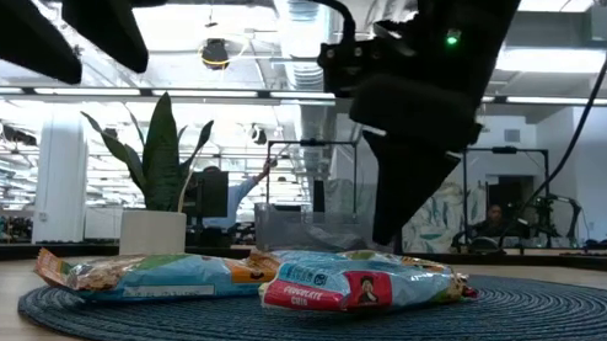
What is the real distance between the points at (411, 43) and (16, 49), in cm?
20.5
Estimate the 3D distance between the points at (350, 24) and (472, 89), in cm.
8.5
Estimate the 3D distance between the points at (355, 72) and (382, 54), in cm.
2.1
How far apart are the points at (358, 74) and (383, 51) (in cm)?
2.2
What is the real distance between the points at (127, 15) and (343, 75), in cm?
13.7
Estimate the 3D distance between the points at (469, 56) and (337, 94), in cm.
10.0
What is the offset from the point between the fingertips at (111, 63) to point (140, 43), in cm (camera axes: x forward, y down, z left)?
0.7, -1.1, -0.9
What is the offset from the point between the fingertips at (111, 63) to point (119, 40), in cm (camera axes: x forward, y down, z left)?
1.2, -1.4, 0.2
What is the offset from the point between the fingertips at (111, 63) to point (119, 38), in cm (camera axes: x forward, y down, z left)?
1.2, -1.5, 0.2
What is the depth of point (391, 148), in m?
0.24
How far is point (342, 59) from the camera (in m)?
0.25
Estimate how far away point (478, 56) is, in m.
0.24
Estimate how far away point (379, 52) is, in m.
0.25
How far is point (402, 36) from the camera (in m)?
0.25
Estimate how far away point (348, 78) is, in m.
0.27
